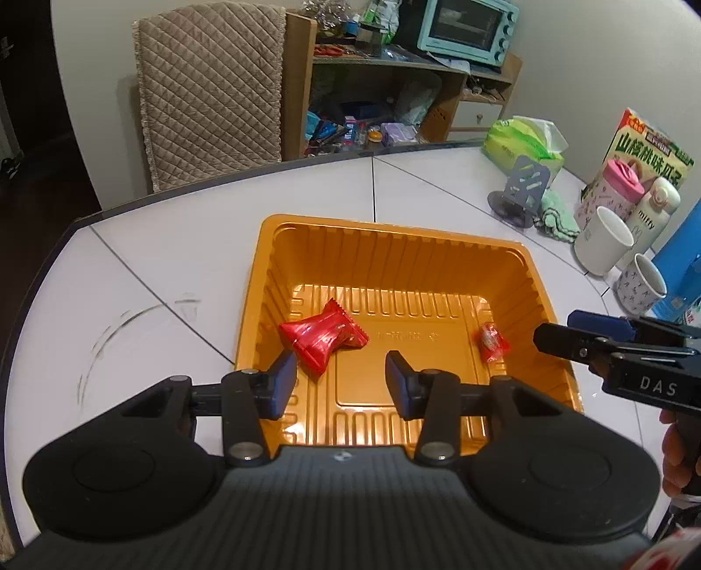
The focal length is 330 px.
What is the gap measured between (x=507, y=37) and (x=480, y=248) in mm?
1204

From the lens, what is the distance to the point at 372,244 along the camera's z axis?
305 millimetres

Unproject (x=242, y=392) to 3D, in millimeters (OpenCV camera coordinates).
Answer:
(-29, 34, 88)

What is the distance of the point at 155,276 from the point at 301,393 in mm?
199

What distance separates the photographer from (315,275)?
32.4cm

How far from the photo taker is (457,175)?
1.691 ft

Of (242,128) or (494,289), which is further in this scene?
(242,128)

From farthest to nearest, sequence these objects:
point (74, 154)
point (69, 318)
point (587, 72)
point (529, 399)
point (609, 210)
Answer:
point (74, 154)
point (587, 72)
point (609, 210)
point (69, 318)
point (529, 399)

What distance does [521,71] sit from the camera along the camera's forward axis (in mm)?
980

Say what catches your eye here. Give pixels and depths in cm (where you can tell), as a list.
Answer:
- snack box (649, 154)
- patterned mug (642, 285)
- quilted chair (210, 88): 77.1 cm
- pink bottle (609, 193): 41.0 cm
- white table (184, 246): 34.1 cm

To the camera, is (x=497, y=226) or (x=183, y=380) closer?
(x=183, y=380)

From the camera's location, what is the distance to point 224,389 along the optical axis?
0.089 metres

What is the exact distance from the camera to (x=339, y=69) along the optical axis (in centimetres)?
111.9

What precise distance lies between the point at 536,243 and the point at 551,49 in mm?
1020

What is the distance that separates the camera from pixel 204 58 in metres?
0.698

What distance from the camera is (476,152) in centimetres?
58.9

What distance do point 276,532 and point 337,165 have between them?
484 millimetres

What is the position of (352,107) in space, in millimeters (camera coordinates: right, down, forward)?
(38, -650, 1132)
